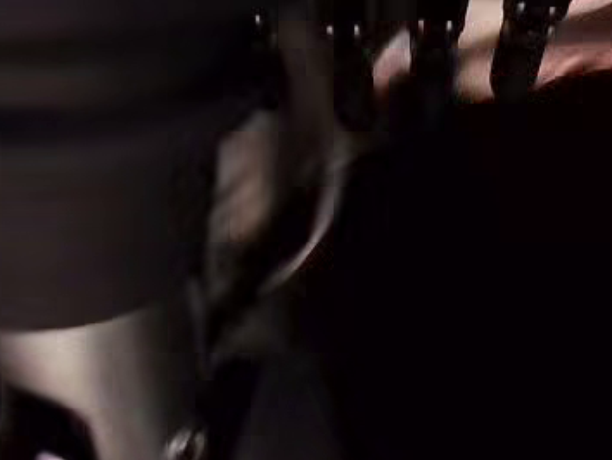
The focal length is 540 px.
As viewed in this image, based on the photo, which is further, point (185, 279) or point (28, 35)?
point (185, 279)

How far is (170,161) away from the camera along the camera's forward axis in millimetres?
81

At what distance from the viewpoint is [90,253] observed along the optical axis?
8.5 centimetres

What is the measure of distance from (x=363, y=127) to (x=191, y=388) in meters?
0.063

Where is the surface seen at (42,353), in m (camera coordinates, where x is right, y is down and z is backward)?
(-0.043, 0.020, -0.095)

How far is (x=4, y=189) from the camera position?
95 mm

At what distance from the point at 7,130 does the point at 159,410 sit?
0.057 meters

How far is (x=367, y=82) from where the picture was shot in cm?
10.1

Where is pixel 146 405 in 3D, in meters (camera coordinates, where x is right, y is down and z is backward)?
(-0.030, 0.033, -0.106)

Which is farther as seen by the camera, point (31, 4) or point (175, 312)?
point (175, 312)

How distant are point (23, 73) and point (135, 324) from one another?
0.043 metres

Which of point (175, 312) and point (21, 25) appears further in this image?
point (175, 312)

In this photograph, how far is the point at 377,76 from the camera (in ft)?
0.593

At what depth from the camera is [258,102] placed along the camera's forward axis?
0.275 feet

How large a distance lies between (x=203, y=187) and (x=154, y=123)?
0.055ft

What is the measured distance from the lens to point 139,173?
79 millimetres

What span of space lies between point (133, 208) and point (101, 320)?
0.076ft

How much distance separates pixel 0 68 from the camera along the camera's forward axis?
0.266 feet

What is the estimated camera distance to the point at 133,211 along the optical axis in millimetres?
83

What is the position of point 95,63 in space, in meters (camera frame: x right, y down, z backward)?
(-0.024, -0.019, -0.067)
